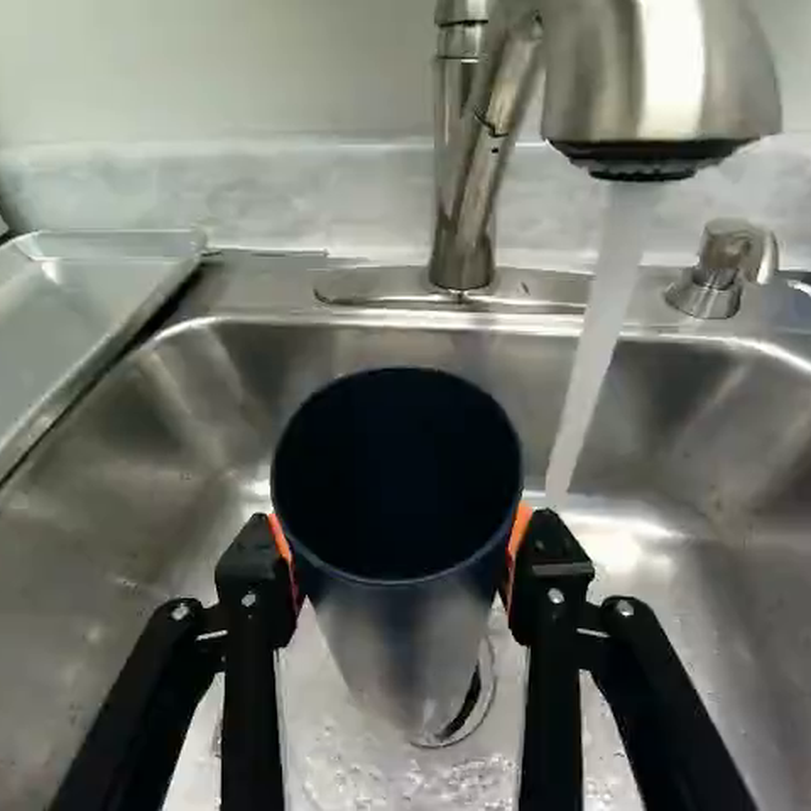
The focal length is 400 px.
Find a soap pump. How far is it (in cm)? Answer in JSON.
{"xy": [718, 272], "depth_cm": 29.2}
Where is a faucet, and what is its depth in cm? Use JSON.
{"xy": [663, 76], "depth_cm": 7.9}
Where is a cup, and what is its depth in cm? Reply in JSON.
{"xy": [418, 617], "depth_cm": 10.4}
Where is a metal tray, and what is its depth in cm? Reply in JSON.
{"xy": [4, 364], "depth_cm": 33.8}
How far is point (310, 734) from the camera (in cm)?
32.7
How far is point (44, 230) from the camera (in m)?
0.432
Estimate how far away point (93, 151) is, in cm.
39.2
